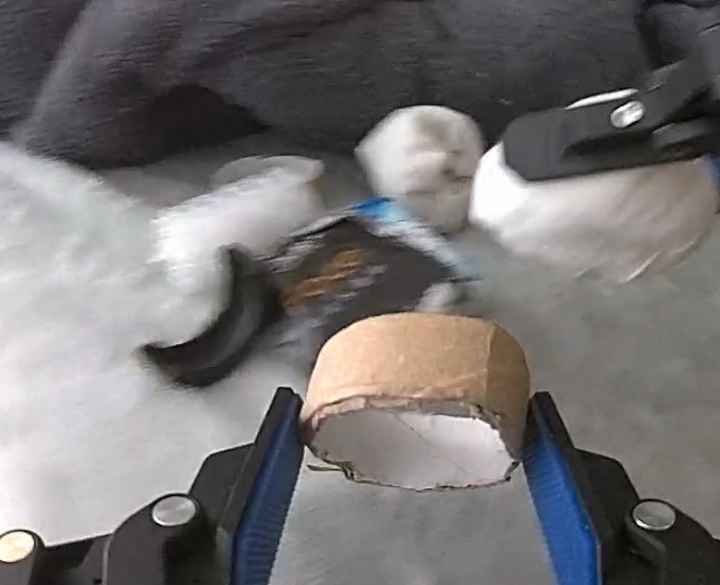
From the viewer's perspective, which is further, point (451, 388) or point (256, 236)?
point (256, 236)

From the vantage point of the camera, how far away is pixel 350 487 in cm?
15.5

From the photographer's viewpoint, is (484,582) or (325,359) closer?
(325,359)

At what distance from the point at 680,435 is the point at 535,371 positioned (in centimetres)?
6.0

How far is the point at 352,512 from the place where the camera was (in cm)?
14.9

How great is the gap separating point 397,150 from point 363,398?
176mm

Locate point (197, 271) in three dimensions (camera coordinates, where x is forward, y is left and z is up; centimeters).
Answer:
(20.3, 6.0, 0.7)

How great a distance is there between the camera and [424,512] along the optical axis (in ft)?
0.49

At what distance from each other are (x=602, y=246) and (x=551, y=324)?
0.09 meters

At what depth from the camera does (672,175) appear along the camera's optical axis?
128 mm

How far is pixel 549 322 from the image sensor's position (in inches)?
8.76

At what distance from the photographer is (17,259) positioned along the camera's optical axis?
8.69 inches

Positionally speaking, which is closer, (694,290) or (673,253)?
(673,253)

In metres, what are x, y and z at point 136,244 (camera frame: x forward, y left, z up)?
(0.232, 0.097, 0.020)

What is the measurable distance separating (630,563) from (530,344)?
0.488ft

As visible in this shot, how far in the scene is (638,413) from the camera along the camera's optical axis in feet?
0.61

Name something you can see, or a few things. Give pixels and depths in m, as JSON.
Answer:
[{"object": "white rolled sock", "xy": [592, 226], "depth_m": 0.135}, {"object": "grey bed", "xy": [648, 388], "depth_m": 0.195}, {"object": "dark snack packet", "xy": [347, 277], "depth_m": 0.193}, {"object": "dark fleece blanket", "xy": [278, 18], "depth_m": 0.242}, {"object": "short cardboard roll", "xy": [417, 393], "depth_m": 0.094}]

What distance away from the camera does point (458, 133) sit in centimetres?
26.4
